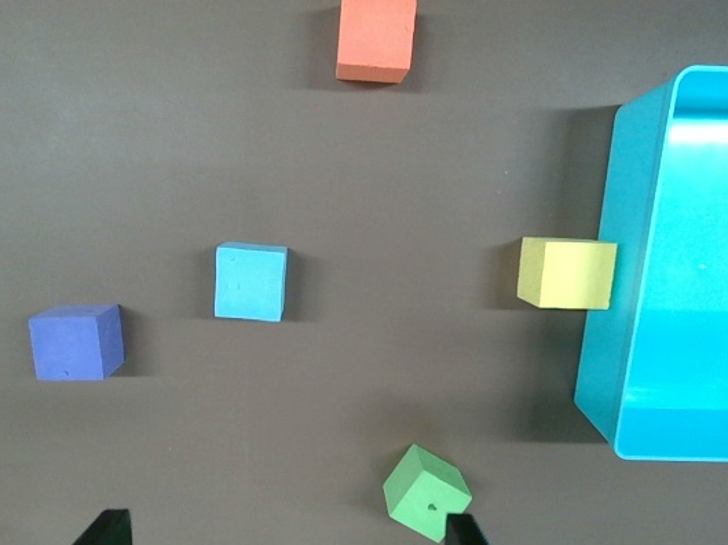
Putting the light-blue block at (249,270) into the spot the resting block at (424,490) currently occupies means moving it which way in the image, right or left? Answer: right
Scanning the photo from the right edge inward, does the resting block at (424,490) show up earlier than the light-blue block at (249,270)? Answer: yes
